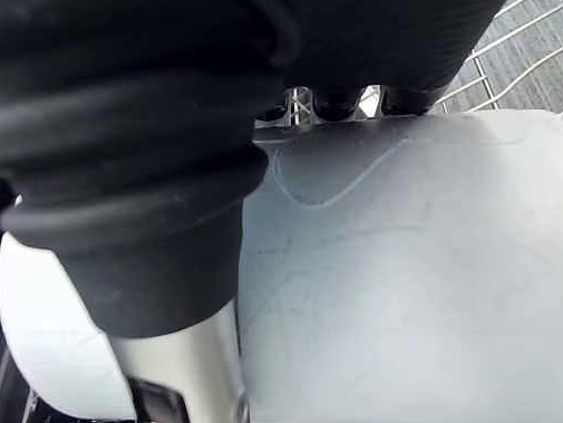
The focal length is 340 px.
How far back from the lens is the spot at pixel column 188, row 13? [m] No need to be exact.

about 0.05 m

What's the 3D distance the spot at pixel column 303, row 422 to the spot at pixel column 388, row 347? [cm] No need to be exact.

about 3 cm

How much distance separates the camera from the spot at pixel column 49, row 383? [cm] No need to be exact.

about 8 cm

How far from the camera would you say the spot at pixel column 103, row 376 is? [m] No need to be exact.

about 0.08 m

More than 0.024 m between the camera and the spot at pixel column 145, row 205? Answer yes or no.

yes

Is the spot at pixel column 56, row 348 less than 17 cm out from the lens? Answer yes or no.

yes

